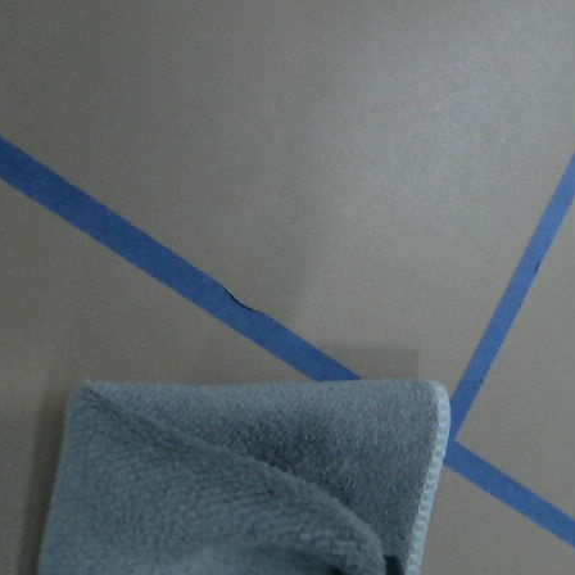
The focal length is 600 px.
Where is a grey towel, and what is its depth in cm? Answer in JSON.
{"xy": [288, 478], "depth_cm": 18.3}
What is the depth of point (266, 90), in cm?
20.2
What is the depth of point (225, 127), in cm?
19.7
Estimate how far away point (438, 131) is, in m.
0.229
